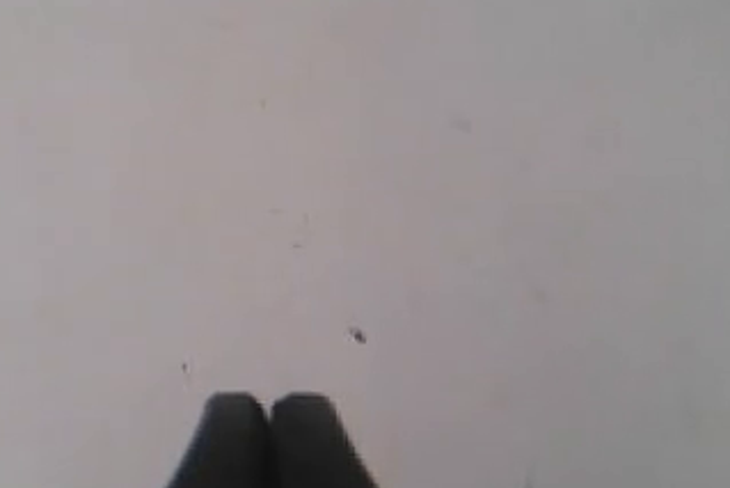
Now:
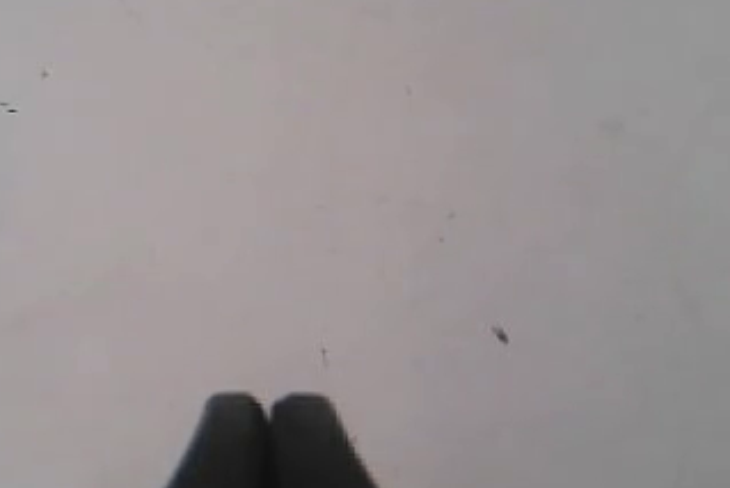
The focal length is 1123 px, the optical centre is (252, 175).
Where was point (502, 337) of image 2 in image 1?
[359, 338]
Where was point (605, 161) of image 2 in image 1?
[457, 159]
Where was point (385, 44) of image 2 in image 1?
[241, 56]
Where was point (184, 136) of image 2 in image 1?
[40, 160]
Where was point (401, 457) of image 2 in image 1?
hidden
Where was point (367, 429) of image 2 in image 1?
hidden
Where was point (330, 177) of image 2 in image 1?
[189, 192]
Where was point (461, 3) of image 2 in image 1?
[315, 12]
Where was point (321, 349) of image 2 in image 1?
[183, 365]
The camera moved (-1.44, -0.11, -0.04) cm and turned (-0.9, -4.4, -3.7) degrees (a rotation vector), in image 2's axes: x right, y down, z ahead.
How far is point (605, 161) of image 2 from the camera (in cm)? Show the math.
Match in image 1: (457, 159)
Lens distortion: small
With the camera's turn undone = (457, 159) rotated by (0.9, 4.4, 3.7) degrees = (549, 157)
Disparity in x = 549 - 605 = -56 px
Pixels from centre = 549 - 252 = 297 px
Depth = (focal length · move right - pixels from centre · move ahead) / disparity = (1123 · (-1.44) - 297 · (-0.04)) / (-56) = (-1617.12 - (-11.88)) / (-56) = -1605.24 / (-56) = 28.7 cm
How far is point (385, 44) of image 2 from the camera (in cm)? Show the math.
Match in image 1: (241, 56)
Lens distortion: small
With the camera's turn undone = (241, 56) rotated by (0.9, 4.4, 3.7) degrees = (336, 40)
Disparity in x = 336 - 385 = -49 px
Pixels from centre = 336 - 252 = 84 px
Depth = (focal length · move right - pixels from centre · move ahead) / disparity = (1123 · (-1.44) - 84 · (-0.04)) / (-49) = (-1617.12 - (-3.36)) / (-49) = -1613.76 / (-49) = 32.9 cm
